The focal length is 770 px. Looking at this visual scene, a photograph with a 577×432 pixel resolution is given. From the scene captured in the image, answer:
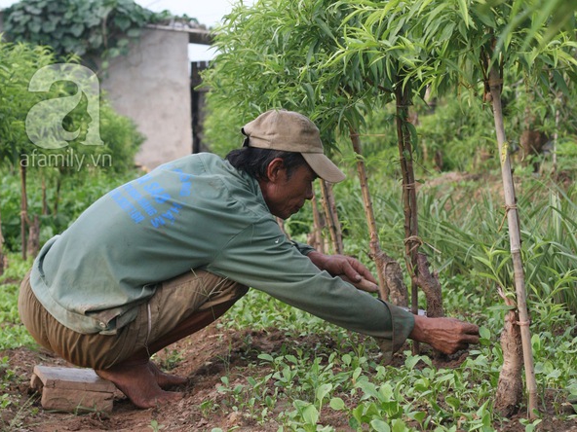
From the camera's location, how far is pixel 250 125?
321cm

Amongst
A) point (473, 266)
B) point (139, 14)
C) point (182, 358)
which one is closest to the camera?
point (182, 358)

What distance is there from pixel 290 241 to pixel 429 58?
1.09 metres

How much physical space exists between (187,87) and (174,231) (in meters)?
12.3

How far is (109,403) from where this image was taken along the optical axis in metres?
3.25

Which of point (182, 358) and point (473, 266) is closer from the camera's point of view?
point (182, 358)

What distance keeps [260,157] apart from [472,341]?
111cm

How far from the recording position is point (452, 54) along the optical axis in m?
2.29

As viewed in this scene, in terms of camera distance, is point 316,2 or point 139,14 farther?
point 139,14

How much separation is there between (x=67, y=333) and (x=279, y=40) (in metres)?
1.59

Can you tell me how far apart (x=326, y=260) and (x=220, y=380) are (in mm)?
720

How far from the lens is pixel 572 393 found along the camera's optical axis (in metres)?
2.47

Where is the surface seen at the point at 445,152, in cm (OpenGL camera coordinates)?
(195, 79, -949)

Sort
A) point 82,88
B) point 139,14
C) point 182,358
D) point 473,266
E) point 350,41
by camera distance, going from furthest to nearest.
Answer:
point 139,14
point 82,88
point 473,266
point 182,358
point 350,41

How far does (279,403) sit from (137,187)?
1.06m

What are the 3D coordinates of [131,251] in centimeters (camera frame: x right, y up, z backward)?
(-62, -14, -301)

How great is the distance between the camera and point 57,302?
3.08m

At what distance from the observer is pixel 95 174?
10442 mm

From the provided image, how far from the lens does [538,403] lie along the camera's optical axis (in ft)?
8.26

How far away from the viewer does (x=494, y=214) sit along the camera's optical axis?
4.76m

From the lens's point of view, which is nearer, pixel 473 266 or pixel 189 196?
pixel 189 196

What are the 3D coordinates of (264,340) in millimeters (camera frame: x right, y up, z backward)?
(-117, -608, -3746)

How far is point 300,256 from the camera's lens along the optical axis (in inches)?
116
